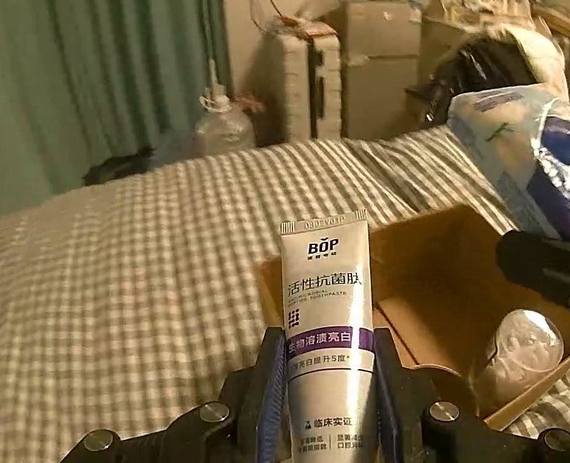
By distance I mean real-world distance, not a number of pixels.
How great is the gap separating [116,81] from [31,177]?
0.87 m

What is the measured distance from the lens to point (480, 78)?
1.12m

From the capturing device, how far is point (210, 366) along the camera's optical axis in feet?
1.20

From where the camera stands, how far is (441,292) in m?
0.39

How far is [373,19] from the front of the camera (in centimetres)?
160.6

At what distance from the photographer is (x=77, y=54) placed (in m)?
1.73

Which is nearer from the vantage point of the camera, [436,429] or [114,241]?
[436,429]

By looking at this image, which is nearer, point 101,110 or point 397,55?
point 397,55

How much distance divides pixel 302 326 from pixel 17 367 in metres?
0.42

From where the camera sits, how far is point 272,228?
0.49m

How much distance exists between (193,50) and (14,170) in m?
1.20

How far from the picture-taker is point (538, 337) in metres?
0.25

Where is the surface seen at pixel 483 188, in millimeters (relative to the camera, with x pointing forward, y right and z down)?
(522, 296, -67)

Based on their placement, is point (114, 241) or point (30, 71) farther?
point (30, 71)

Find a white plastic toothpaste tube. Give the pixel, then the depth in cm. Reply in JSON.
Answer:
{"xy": [329, 377], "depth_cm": 9.5}

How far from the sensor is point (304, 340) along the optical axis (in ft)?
0.34

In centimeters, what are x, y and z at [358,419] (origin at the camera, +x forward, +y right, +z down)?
(8.8, 1.8, 4.8)

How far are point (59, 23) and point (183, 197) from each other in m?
1.81
